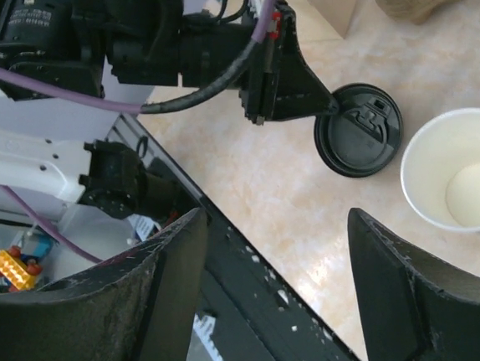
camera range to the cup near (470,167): 33 cm.
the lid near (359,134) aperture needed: 7 cm.
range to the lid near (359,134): 37 cm.
